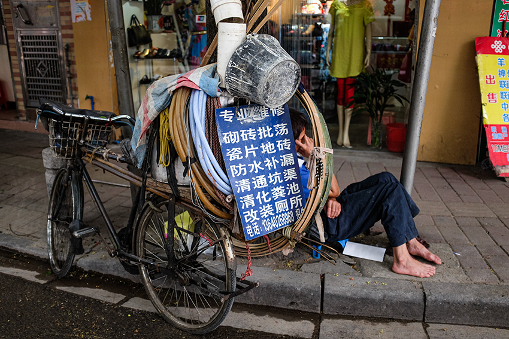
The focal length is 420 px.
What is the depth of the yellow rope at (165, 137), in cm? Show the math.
Edge pixels: (165, 108), (164, 166)
Actual span ≈ 34.0 cm
Apparent span = sqrt((165 - 164)^2 + (166 - 108)^2) = 58 px
Depth = focal length * actual span / apparent span = 420 * 34.0 / 58 = 246.2 cm
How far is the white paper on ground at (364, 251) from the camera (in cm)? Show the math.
Edge pixels: (344, 247), (384, 255)
Actual span ≈ 32.1 cm
Apparent span = sqrt((384 - 344)^2 + (255 - 247)^2) = 41 px
Depth = focal length * actual span / apparent span = 420 * 32.1 / 41 = 328.8 cm
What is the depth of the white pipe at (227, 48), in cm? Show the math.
Edge pixels: (226, 22), (224, 87)
Actual span ≈ 34.8 cm
Apparent span = sqrt((226 - 224)^2 + (87 - 22)^2) = 65 px
Depth = focal length * actual span / apparent span = 420 * 34.8 / 65 = 224.9 cm
